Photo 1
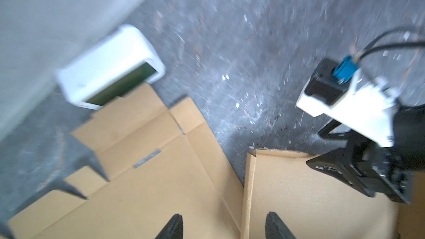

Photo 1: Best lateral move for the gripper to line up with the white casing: left.
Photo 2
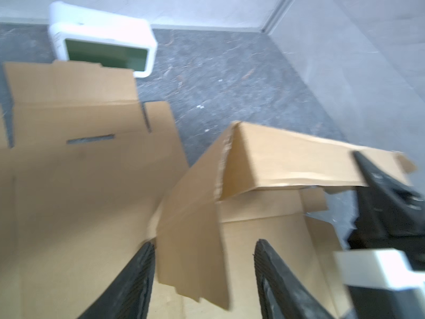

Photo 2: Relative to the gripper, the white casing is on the left.
